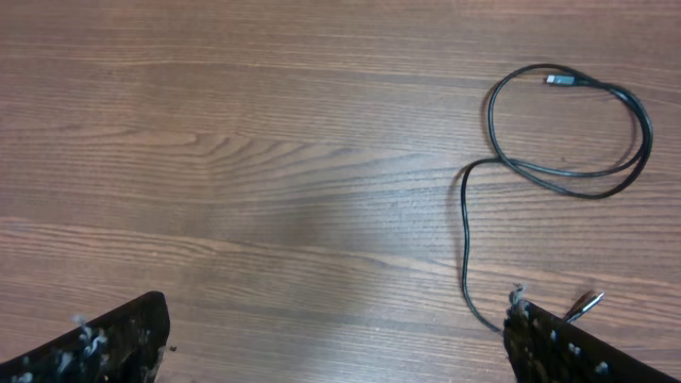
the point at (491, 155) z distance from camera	39.9 cm
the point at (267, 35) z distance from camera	42.1 cm
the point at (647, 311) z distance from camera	37.9 cm
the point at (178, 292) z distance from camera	40.3 cm
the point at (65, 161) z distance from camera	42.0 cm
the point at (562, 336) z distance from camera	7.3 cm
